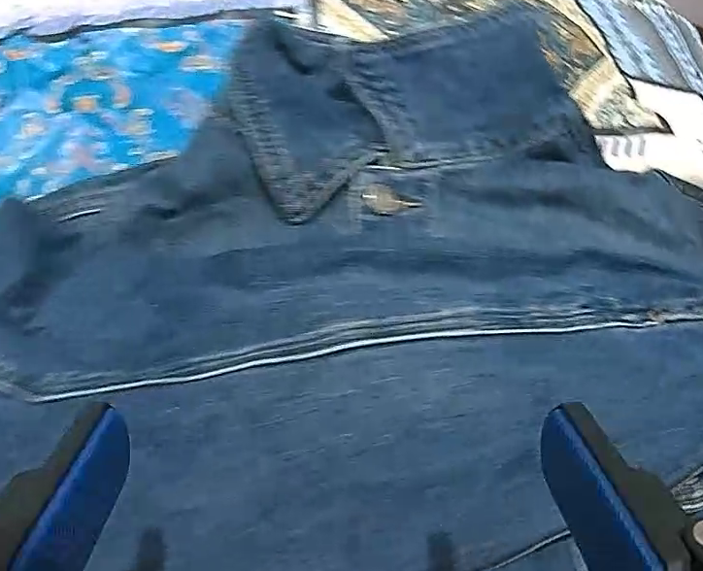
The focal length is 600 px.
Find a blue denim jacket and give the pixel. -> column 334, row 258
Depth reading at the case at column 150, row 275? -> I'd need a view that shows the case, and this one doesn't.
